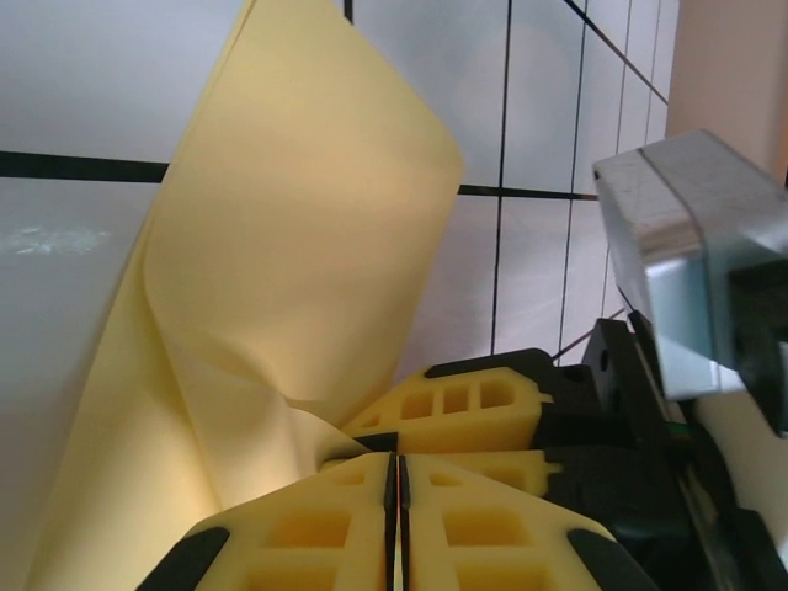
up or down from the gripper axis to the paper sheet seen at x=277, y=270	Up.
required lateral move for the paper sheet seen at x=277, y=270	Left.
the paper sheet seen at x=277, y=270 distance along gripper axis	4.4 cm.
